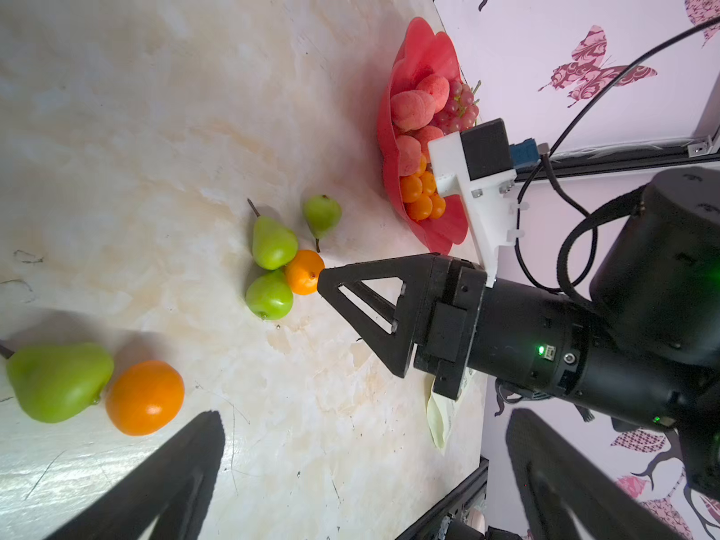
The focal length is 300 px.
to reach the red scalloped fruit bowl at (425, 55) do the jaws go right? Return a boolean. true
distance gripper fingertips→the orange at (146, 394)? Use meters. Around 0.114 m, I'd say.
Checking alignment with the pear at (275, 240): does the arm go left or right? Easy: left.
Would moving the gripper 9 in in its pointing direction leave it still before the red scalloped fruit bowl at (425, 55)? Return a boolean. true
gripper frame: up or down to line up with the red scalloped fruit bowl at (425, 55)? Go up.
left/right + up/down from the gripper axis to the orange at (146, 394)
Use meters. Go 0.102 m left and 0.031 m down.
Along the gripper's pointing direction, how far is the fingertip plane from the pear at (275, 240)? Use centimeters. 12.7 cm forward.
